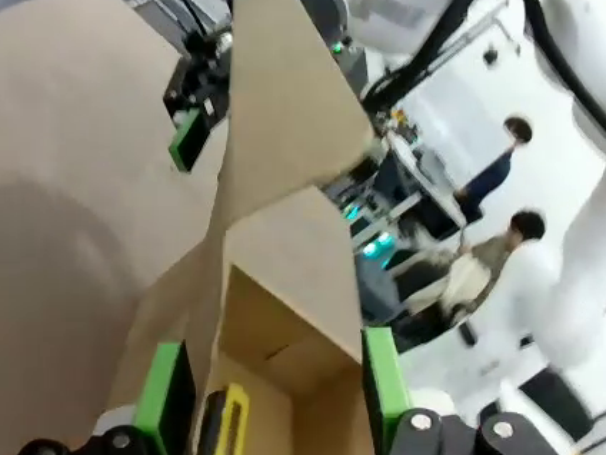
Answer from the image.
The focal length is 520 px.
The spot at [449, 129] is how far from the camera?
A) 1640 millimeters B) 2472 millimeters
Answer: B
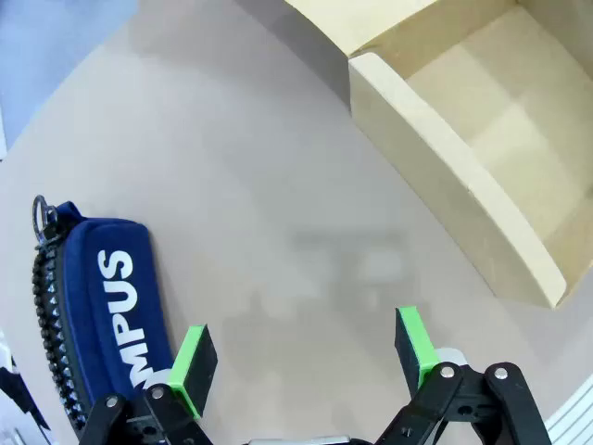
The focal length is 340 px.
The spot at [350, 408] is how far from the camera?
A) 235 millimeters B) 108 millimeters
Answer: A
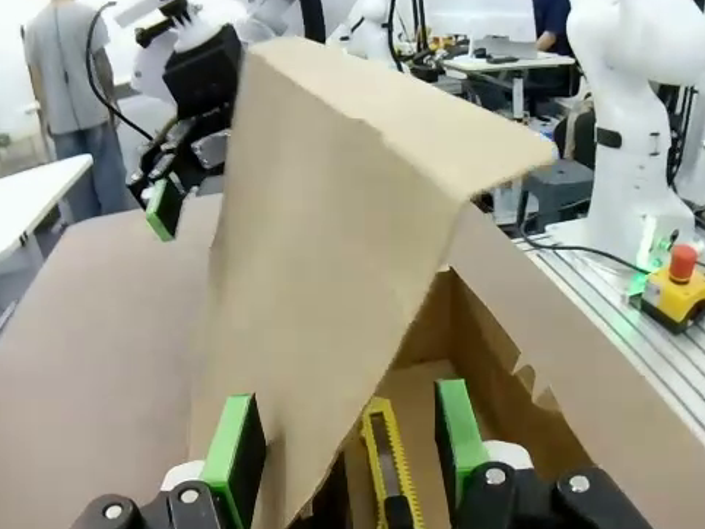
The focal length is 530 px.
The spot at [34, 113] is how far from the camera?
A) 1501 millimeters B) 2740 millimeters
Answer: B
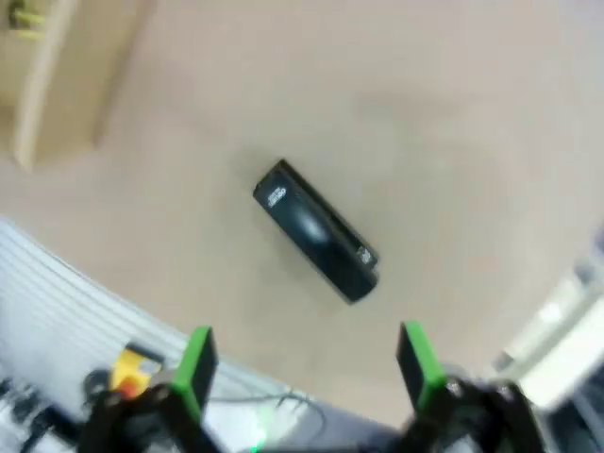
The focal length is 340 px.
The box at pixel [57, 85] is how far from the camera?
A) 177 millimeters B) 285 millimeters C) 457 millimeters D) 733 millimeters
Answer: A
